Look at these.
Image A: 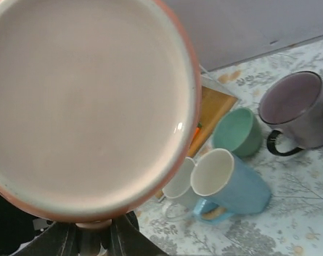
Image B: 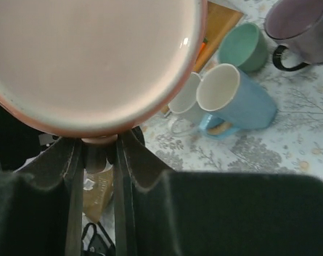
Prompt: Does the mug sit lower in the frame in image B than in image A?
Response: No.

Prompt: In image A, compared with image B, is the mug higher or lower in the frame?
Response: Lower.

